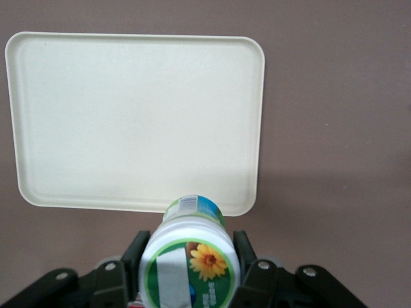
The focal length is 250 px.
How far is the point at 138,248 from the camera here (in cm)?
12.4

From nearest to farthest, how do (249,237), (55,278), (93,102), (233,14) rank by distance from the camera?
(55,278)
(233,14)
(93,102)
(249,237)

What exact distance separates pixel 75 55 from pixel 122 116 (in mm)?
114

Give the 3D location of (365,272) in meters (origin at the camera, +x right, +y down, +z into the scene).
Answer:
(0.263, 0.198, 0.411)

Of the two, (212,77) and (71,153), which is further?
(71,153)

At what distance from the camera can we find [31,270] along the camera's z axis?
433 millimetres

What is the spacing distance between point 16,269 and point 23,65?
1.146 feet

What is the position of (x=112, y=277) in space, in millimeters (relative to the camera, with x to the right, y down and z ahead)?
(-38, 49, 98)

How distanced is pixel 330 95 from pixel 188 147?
8.94 inches

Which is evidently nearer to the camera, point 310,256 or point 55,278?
point 55,278

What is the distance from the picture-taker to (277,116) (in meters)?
0.38

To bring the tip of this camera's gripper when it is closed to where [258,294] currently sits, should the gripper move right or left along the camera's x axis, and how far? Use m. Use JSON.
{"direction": "right", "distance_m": 0.026}

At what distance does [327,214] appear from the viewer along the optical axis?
39.7cm

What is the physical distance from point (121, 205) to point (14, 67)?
0.27m

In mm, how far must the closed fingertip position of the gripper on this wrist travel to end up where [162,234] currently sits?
34

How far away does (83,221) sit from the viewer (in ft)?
1.36

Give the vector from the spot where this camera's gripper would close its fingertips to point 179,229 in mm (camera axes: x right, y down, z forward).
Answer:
(-5, -15, -30)

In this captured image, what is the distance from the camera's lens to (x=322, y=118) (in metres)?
0.37

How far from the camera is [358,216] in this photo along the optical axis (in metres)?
0.40

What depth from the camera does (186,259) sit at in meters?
0.12

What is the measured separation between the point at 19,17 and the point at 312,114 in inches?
18.15

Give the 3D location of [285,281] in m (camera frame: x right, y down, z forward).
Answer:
(0.032, 0.053, 0.102)

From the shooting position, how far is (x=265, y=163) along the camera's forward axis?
15.24 inches

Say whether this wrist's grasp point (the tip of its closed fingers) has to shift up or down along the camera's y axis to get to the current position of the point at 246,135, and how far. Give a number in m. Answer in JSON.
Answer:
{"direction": "up", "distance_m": 0.082}

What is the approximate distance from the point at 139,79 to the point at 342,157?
334mm

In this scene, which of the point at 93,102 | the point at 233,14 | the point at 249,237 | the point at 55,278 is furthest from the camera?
the point at 249,237

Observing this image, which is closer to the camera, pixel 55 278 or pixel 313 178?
pixel 55 278
